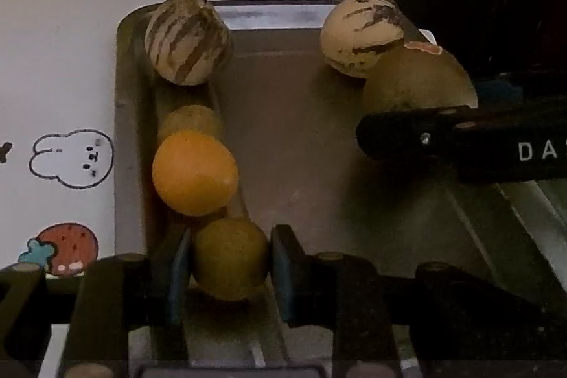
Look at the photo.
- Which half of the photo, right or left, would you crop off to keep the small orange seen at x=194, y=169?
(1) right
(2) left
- 1
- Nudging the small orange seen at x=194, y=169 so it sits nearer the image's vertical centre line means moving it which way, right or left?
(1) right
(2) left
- 1
